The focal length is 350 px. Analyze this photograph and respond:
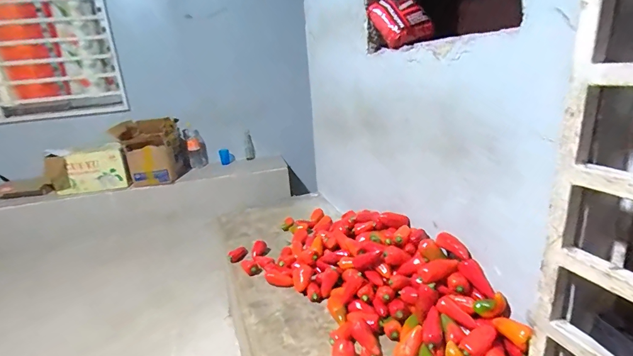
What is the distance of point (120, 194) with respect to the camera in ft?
7.064

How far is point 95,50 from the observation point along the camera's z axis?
2.198m

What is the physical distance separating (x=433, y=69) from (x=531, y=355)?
0.535m

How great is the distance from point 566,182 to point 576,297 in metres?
0.183

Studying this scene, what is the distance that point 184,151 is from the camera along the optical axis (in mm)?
2355

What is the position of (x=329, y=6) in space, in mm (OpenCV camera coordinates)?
(45, -603, 1243)

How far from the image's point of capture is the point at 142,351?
4.493 feet

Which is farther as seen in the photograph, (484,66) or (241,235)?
(241,235)

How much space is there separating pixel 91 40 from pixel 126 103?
0.416m

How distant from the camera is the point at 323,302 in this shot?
0.818 m

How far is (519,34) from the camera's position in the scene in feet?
1.728

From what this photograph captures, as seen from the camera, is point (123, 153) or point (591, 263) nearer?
point (591, 263)

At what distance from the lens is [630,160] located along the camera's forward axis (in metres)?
0.461

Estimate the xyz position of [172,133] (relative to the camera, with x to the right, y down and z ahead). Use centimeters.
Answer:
(-90.1, -28.1, 220.6)

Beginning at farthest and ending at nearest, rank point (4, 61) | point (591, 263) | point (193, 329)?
point (4, 61), point (193, 329), point (591, 263)

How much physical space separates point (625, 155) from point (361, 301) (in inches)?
20.80

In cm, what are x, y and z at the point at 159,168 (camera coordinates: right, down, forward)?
(-97.8, -6.1, 220.3)

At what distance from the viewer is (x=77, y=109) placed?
2230mm

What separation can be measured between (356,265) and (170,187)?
1.801m

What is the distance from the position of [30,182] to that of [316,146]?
1.687 metres

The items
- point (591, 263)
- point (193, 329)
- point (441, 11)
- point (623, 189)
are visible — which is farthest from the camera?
point (193, 329)

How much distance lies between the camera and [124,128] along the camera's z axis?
6.782 feet

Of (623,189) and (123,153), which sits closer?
(623,189)
